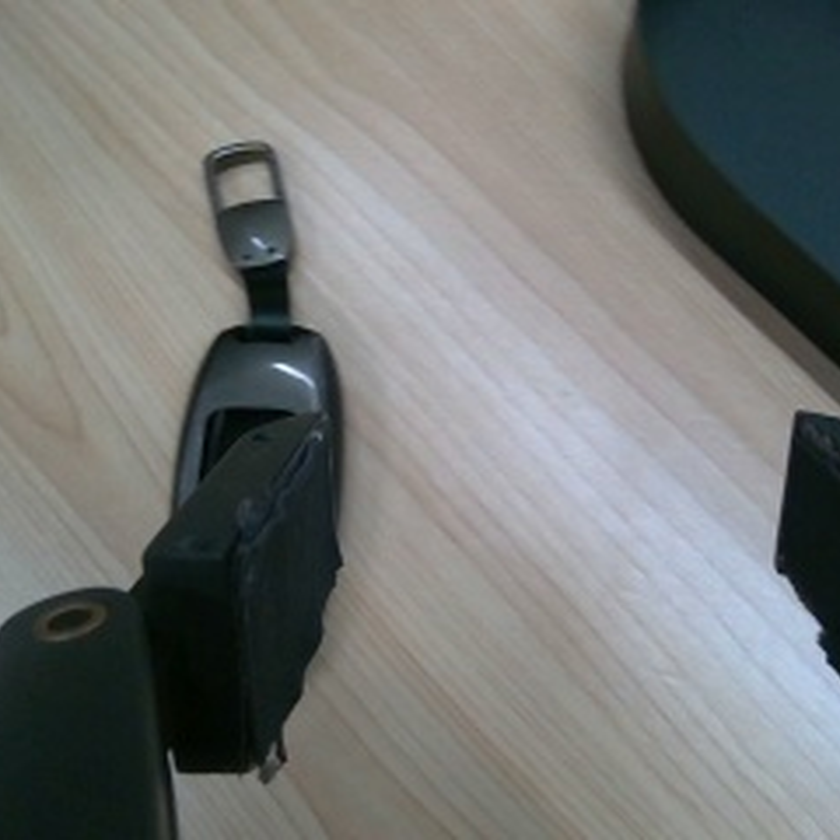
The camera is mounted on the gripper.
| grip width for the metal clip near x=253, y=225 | 2 cm |
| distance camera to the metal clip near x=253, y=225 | 21 cm |
